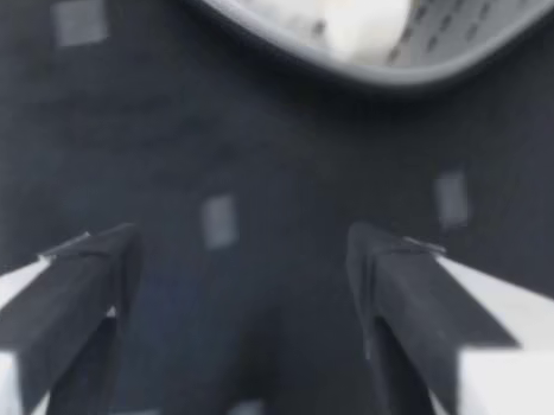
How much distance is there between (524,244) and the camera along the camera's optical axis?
291 mm

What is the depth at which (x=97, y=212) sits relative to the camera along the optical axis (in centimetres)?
29.3

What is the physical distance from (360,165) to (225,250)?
0.062 m

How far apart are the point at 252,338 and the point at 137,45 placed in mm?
126

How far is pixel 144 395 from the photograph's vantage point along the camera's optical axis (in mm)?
282

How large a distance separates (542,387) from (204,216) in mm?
235

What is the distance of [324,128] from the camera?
0.983 feet

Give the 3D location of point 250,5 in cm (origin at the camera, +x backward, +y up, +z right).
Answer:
(-27.2, 7.2, -0.9)

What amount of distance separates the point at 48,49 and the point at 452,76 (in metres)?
0.158

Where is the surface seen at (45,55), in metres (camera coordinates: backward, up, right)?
(-0.304, 0.062, -0.093)

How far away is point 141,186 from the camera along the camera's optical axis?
29.5 cm

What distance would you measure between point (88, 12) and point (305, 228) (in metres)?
0.124

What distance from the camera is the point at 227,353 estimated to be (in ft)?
0.933

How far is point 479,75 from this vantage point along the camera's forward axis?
303mm

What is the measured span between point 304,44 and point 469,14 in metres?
0.058

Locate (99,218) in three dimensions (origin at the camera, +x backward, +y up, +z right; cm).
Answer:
(-29.3, -0.4, -7.0)

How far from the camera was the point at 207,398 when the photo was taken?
28.1cm

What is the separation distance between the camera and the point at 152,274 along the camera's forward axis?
0.951 feet
